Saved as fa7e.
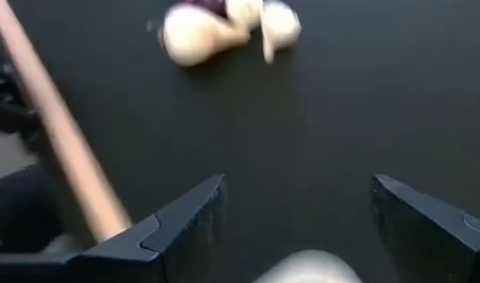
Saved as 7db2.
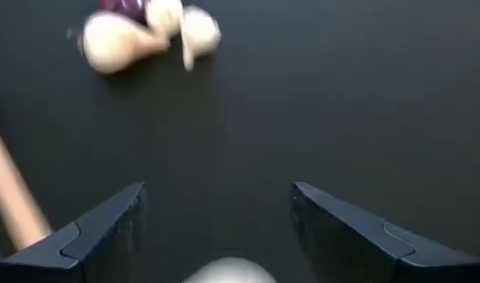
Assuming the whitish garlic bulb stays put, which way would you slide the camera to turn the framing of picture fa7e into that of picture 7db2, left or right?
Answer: Right
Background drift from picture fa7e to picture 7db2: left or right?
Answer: Left
